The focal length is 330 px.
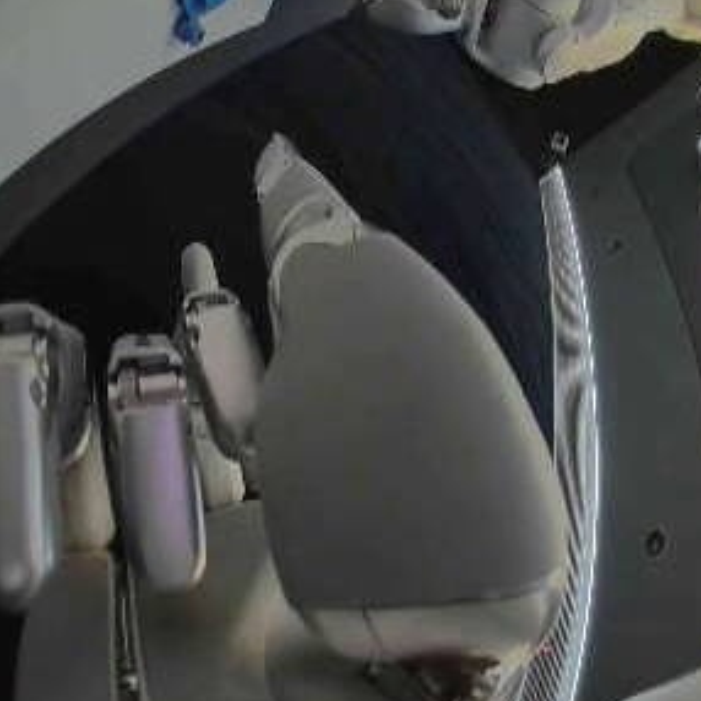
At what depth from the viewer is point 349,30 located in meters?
1.145

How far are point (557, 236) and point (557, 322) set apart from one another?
60.2cm

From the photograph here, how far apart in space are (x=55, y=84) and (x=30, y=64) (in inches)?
1.11

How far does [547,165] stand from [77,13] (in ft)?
10.193

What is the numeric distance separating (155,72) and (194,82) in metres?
0.106

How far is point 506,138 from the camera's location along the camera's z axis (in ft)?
6.946

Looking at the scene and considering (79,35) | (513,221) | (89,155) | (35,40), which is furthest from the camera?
(513,221)

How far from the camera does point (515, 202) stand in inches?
73.68

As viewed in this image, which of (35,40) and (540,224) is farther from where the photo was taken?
(540,224)

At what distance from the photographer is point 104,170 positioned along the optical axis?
9.35 inches

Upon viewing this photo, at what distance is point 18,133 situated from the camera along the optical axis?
11.3 cm

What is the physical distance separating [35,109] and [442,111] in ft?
5.780

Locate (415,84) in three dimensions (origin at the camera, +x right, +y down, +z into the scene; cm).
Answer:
(35.1, -101.4, 138.2)

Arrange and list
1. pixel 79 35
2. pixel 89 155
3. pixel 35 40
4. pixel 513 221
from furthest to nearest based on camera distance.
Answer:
pixel 513 221, pixel 89 155, pixel 79 35, pixel 35 40

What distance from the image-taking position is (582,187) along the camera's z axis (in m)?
2.022

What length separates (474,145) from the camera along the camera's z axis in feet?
5.396

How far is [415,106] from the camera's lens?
4.342 feet

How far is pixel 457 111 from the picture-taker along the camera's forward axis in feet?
5.352

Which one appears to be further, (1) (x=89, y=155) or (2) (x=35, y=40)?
(1) (x=89, y=155)

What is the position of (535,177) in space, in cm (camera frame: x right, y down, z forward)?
(157.9, -108.7, 238.9)

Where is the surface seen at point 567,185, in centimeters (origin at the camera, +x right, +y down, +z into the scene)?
(171.2, -95.0, 214.7)

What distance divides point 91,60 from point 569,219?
8.603ft

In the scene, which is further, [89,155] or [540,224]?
[540,224]
